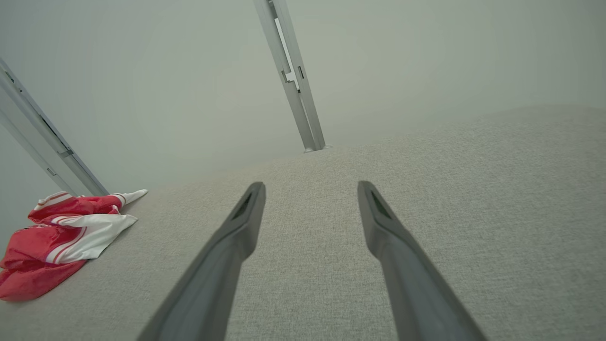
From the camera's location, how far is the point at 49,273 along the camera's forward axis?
0.341m

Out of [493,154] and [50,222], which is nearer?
[493,154]

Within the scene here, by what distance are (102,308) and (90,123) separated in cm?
91.5

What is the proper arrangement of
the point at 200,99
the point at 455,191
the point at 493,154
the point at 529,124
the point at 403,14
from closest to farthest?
the point at 455,191 < the point at 493,154 < the point at 529,124 < the point at 403,14 < the point at 200,99

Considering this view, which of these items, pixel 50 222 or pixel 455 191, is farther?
pixel 50 222

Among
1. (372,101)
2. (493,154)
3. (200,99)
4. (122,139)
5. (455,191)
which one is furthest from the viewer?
(122,139)

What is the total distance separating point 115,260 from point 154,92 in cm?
63.0

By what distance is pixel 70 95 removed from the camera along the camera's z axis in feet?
2.744

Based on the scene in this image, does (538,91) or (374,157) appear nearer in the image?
(374,157)

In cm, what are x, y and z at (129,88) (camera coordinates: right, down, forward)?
(-60.2, -28.3, 79.3)

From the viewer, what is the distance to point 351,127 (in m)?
0.754

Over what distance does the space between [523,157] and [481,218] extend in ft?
0.419

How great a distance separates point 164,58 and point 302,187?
2.242 feet

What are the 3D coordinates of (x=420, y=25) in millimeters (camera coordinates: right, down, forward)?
(301, -371, 589)

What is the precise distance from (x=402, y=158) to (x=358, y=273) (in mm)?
202

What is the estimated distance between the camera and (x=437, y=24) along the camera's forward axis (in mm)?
582

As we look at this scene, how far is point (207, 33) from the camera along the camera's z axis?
26.39 inches

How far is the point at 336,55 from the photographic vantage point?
650 millimetres

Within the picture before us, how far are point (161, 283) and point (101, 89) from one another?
868 mm

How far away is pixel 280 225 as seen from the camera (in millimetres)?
302

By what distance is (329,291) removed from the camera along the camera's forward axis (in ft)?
0.693

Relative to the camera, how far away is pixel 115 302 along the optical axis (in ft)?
0.928

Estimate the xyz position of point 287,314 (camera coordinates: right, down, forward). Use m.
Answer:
(-0.014, 0.128, 0.206)
